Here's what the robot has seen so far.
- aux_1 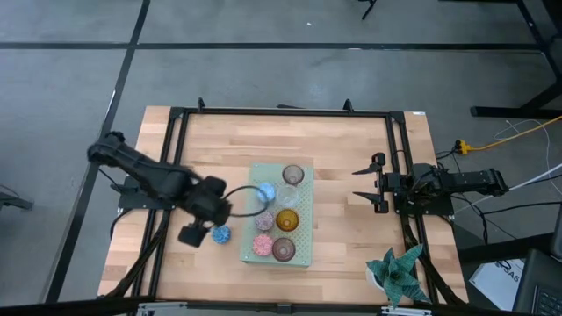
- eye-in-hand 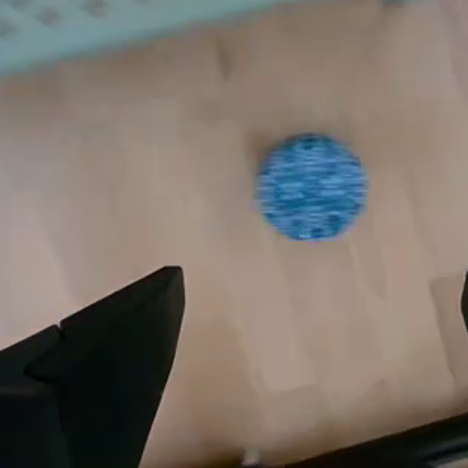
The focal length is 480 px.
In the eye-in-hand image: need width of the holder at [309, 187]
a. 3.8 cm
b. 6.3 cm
b
